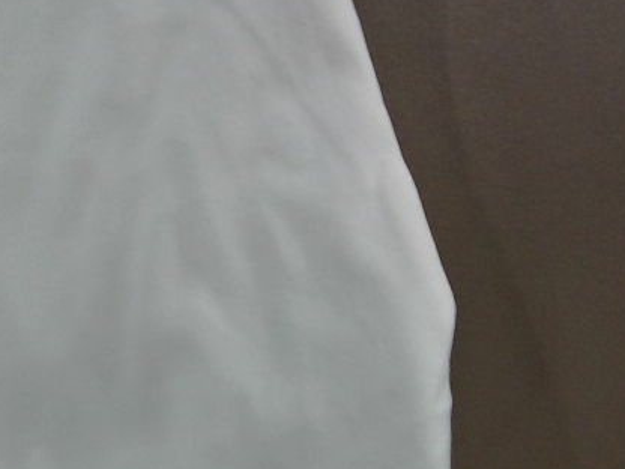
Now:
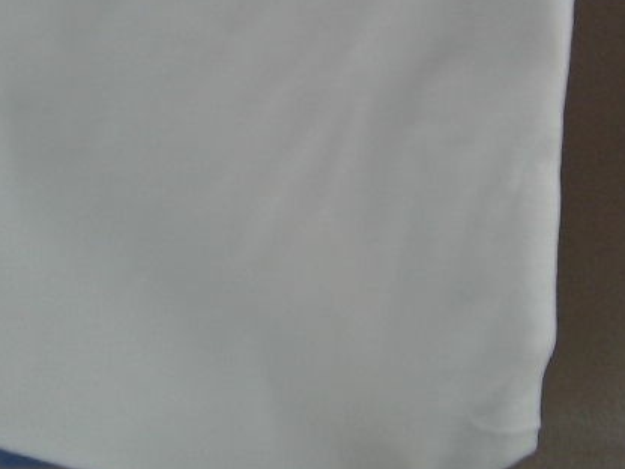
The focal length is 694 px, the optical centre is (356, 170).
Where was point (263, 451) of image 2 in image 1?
out of view
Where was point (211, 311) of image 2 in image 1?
out of view
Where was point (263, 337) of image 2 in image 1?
out of view
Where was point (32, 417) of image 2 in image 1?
out of view
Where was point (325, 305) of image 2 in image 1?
out of view
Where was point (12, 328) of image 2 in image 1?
out of view
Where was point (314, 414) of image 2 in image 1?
out of view
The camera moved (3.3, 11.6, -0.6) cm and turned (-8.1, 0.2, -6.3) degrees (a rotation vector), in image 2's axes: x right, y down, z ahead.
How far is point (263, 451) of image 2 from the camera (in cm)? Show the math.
Same point in image 1: out of view, so can't triangulate
Depth by eye: about 19.1 cm
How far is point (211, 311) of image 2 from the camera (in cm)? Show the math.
Same point in image 1: out of view, so can't triangulate
Depth by eye: about 19.4 cm
